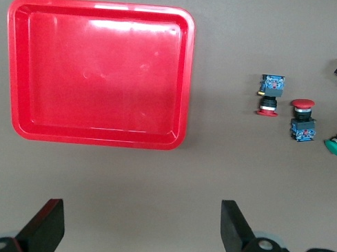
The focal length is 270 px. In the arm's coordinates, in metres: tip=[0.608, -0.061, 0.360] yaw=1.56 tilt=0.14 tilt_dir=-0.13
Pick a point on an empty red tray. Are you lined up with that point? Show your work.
Empty red tray: pixel (102, 136)
Going straight down, the gripper lands at: (157, 93)
Offset right in the picture: about -0.111 m
Offset up in the picture: about -0.081 m
Picture right, in the arm's axes = (cos(yaw), sin(yaw)) = (cos(1.56), sin(1.56)) = (0.011, 1.000)
Picture up, in the arm's axes = (-sin(yaw), cos(yaw)) = (-1.000, 0.011)
Move = offset right * picture right + offset up * picture up = -0.111 * (0.011, 1.000) + (-0.081) * (-1.000, 0.011) = (0.080, -0.112) m
New position = tip + move = (0.608, -0.061) + (0.080, -0.112) = (0.688, -0.173) m
Length of the move = sqrt(0.080^2 + (-0.112)^2) = 0.138 m
Lined up (within 0.02 m)? 0.138 >= 0.02, so no
